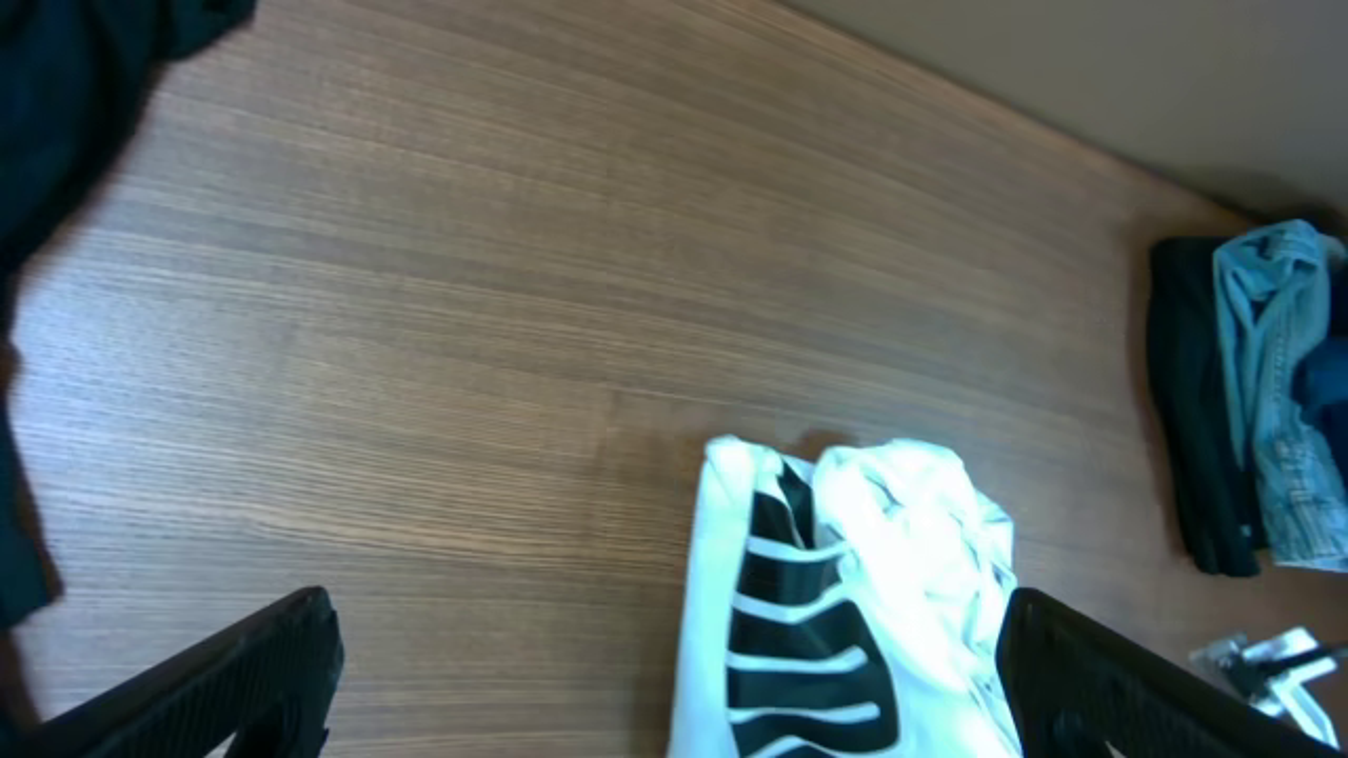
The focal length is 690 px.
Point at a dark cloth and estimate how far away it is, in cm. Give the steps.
Position in the image: (1214, 487)
Endpoints: (1177, 238), (1222, 574)
Size in the image = sqrt((1222 - 1177)**2 + (574 - 238)**2) = 339 px
Physical size ~ 27.2 cm
Depth = focal length * physical size / size in the image = 690 * 27.2 / 339 = 55.4 cm
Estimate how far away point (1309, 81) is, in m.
0.454
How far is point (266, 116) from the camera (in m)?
0.336
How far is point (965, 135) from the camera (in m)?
0.512
